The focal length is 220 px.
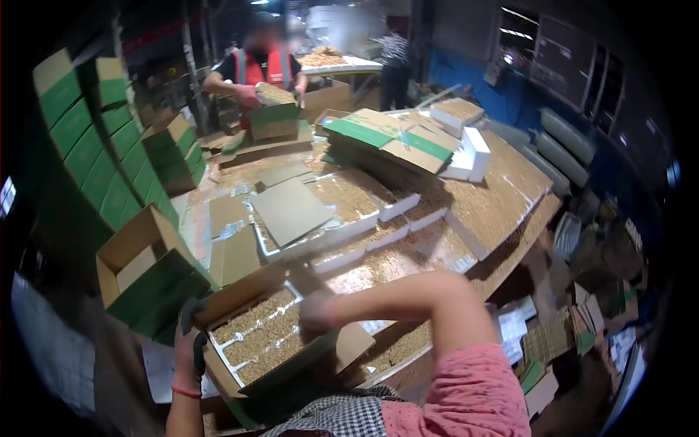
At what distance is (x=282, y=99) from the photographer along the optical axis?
1002 mm

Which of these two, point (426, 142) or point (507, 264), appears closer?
point (426, 142)

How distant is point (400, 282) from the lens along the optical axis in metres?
0.29

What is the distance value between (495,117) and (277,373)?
133.66 inches

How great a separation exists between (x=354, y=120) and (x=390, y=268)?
555 millimetres

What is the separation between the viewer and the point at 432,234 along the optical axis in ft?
2.69

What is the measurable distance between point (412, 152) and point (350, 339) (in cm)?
56.6

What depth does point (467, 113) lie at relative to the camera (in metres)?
1.22

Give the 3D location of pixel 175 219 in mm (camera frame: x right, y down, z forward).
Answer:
(-753, 19, 825)

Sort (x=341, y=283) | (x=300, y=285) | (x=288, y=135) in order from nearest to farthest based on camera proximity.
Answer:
(x=300, y=285)
(x=341, y=283)
(x=288, y=135)

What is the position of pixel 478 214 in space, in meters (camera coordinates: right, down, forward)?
(0.580, -0.004, 0.804)

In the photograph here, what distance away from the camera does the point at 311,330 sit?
14.81 inches

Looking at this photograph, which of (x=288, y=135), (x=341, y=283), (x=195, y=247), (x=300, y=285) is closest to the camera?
(x=300, y=285)

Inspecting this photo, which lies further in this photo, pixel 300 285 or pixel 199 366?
pixel 300 285

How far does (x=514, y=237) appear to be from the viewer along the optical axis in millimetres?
905

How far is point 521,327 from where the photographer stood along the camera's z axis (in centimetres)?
99.8

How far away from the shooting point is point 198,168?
100.9 centimetres

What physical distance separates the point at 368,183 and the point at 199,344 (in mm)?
688

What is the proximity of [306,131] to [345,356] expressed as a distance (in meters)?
1.11

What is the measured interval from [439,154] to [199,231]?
0.96 meters

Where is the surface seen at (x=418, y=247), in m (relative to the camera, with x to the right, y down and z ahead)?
(0.288, 0.120, 0.784)

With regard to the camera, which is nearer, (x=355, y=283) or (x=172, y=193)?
(x=355, y=283)

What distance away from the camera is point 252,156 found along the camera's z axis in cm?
112.0
